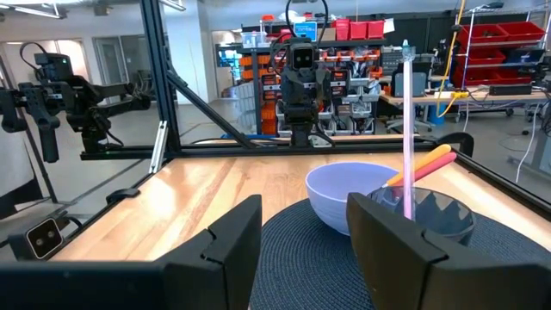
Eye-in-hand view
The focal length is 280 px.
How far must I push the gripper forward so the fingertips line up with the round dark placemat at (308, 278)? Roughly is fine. That'd be 0.16 metres.
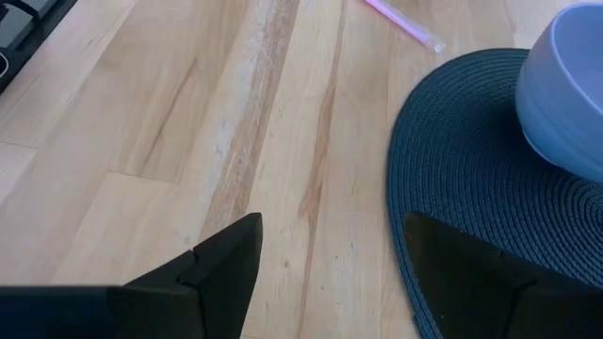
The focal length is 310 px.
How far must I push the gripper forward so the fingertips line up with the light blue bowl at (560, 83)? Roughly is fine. That'd be 0.10 metres.
